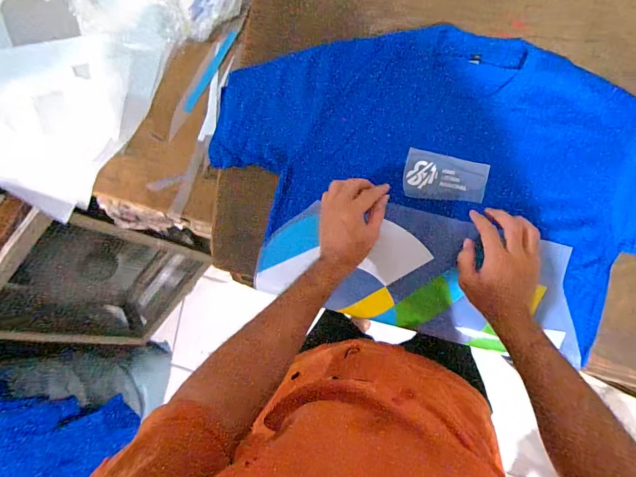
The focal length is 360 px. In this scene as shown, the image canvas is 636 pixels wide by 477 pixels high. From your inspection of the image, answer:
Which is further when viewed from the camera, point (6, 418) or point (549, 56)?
point (6, 418)

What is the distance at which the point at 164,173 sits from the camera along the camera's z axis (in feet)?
2.165

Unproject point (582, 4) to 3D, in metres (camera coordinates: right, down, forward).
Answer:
(0.374, -0.330, 0.498)

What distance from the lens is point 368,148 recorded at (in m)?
0.573

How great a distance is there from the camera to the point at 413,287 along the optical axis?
551 millimetres

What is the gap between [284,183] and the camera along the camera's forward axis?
572 millimetres

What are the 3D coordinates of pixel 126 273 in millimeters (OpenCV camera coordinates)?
(-741, 137, 1423)

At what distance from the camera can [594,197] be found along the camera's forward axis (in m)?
0.506

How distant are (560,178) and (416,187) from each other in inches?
8.12

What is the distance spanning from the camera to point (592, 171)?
50.5cm

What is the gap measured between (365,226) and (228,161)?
0.259 metres

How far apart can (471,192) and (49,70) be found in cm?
77.8

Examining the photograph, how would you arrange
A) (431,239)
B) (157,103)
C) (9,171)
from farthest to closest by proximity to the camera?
(9,171) → (157,103) → (431,239)

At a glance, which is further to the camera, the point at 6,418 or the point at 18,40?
the point at 6,418

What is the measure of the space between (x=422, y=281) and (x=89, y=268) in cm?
121.2

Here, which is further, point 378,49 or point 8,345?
point 8,345

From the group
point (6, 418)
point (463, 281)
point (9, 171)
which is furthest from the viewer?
point (6, 418)

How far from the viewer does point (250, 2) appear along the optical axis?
2.023 feet

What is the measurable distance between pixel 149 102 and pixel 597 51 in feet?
2.343

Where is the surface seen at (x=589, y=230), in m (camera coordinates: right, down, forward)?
(0.392, -0.011, 0.508)

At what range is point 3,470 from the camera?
1130mm

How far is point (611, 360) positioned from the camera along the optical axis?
49.9 centimetres
